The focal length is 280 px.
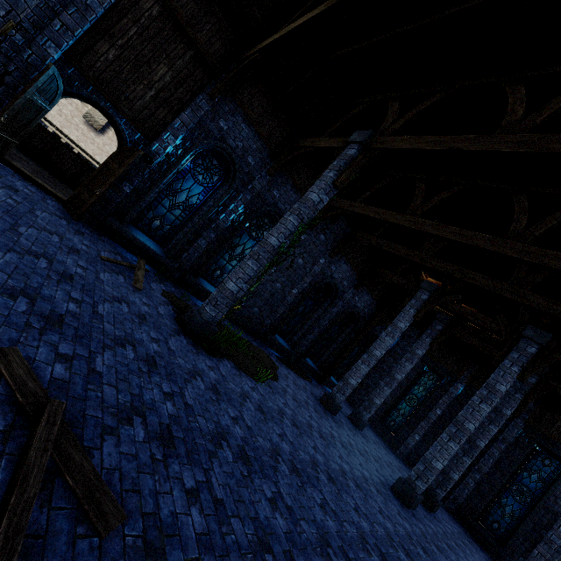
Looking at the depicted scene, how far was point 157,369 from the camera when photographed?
15.0ft

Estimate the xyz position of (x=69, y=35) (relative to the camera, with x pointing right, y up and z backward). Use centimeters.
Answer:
(-500, 581, -666)

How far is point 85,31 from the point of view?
6.85 metres

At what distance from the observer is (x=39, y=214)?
20.5 ft

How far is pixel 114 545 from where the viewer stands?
209cm

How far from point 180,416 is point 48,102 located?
821 centimetres

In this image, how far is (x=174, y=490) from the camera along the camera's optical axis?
2895 millimetres

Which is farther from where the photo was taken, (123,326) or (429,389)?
(429,389)

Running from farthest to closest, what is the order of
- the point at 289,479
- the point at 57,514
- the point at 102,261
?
the point at 102,261 → the point at 289,479 → the point at 57,514

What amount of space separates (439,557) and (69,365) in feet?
32.6

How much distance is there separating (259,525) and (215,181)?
9.53m

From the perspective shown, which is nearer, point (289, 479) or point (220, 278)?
point (289, 479)

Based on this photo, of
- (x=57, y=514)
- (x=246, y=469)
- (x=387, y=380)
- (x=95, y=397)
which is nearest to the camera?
(x=57, y=514)

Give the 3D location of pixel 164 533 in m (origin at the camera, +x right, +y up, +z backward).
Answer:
(-1.01, -2.21, -2.45)

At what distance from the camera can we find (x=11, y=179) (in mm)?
6723

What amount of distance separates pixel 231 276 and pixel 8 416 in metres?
5.27

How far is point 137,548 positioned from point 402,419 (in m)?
18.9

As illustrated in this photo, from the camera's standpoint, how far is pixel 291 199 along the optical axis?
11.4 meters

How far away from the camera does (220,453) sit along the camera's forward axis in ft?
13.1

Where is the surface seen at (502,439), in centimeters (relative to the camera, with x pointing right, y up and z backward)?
(1121, -802, -1415)

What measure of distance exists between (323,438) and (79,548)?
24.2 feet

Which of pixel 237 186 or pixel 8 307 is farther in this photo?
pixel 237 186

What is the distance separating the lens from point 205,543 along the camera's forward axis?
266 cm
